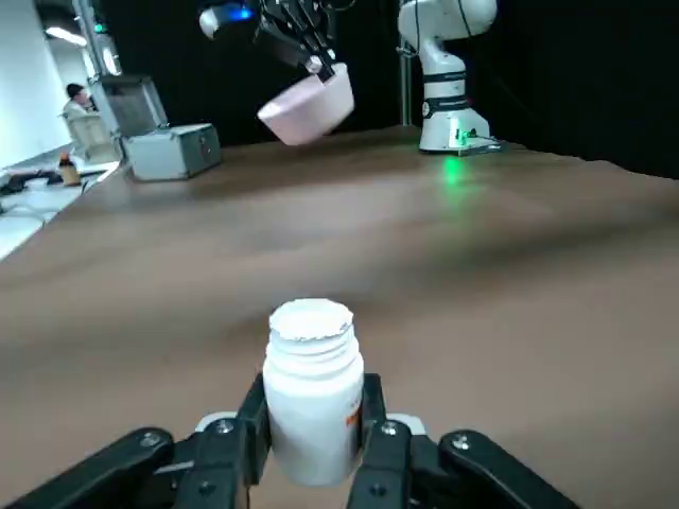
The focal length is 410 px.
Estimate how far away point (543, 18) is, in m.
0.96
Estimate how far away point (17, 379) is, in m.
0.37
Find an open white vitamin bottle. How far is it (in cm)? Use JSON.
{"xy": [313, 393], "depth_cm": 12.2}
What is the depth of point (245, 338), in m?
0.40
